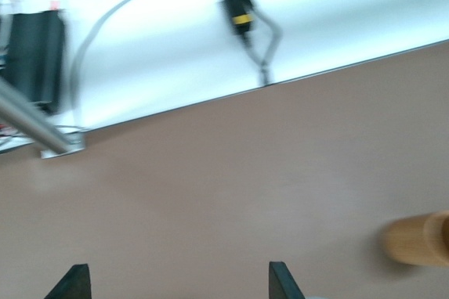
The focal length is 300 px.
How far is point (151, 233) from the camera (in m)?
0.582
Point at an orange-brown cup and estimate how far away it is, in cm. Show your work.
Pixel: (422, 238)
Endpoints: (414, 216), (414, 264)
Size in pixels = 264 − 216 = 48 px
Actual size ≈ 7.7 cm
Distance = focal length × actual size / size in pixels = 300 × 7.7 / 48 = 48.1 cm
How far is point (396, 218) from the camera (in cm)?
56.0
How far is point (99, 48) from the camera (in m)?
0.716
